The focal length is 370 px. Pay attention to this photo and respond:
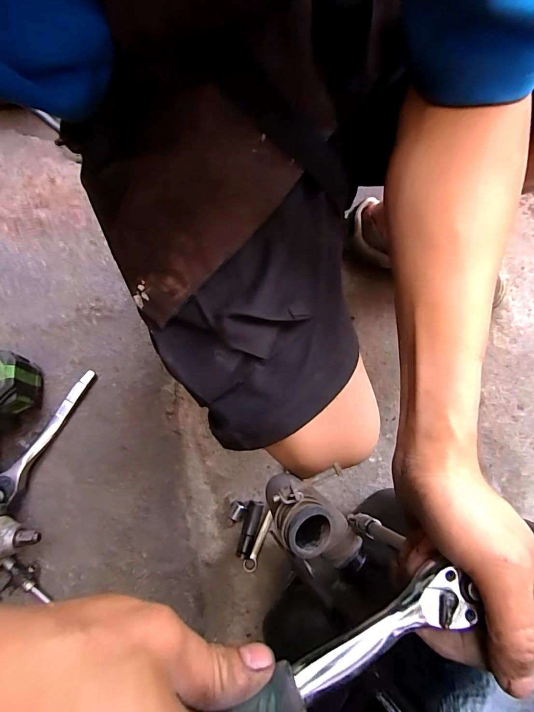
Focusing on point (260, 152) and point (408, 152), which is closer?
point (408, 152)

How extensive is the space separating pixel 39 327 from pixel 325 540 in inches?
21.22

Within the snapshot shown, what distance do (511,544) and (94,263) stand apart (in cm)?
64.9

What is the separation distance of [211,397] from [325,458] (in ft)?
0.344

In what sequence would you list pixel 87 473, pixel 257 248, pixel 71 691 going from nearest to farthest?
pixel 71 691
pixel 257 248
pixel 87 473

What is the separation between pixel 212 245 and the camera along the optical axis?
0.969 feet

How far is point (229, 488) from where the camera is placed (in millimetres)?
573

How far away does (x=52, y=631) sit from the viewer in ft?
0.419

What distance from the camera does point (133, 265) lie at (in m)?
0.326

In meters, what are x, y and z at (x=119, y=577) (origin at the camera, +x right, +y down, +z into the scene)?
(-0.204, 0.307, 0.517)

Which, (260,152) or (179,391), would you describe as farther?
(179,391)

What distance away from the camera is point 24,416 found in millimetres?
559

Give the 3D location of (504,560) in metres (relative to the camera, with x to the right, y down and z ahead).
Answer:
(0.107, 0.092, 0.168)

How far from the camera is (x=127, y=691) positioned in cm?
12.3

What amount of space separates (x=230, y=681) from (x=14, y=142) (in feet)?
2.950

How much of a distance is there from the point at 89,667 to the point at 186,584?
1.549ft

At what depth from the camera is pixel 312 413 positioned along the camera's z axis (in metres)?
0.296

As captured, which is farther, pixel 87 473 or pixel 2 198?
pixel 2 198

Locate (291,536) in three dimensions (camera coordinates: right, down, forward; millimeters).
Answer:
(17, 125, 257)

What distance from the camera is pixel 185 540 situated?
0.544 m

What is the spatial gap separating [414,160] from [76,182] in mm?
657

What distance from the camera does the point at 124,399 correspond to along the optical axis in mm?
577

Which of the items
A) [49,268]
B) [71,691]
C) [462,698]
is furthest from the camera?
[49,268]
